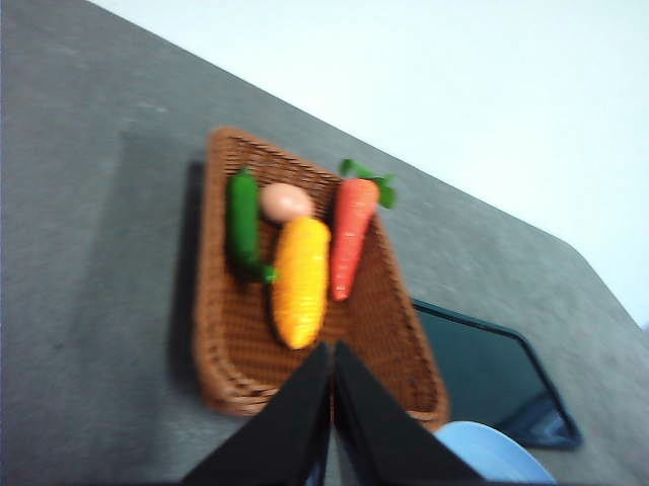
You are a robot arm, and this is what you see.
how far to the corn at 298,280 from the fingertips
Tell me briefly.
Answer: About 246mm straight-line.
Say whether the carrot at 352,235 is less than 200mm from the pincer tips.
Answer: No.
Fingertips to the pinkish egg at 285,203, what's the distance? Tell me briefly.
Answer: 335mm.
Let me know if the green vegetable at 243,222 or the basket at 218,343 is nearer to the fingertips. Tell me briefly.
Answer: The basket, it's closer.
